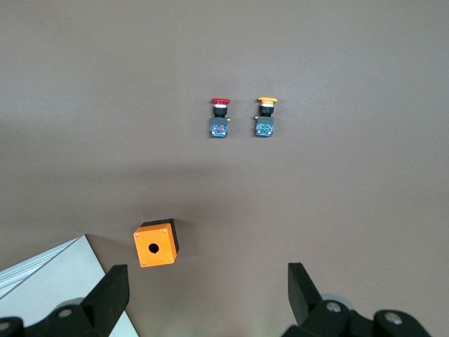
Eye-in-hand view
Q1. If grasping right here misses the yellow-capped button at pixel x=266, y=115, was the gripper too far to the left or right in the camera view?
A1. left

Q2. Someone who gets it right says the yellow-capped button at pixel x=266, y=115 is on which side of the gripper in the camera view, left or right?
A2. right

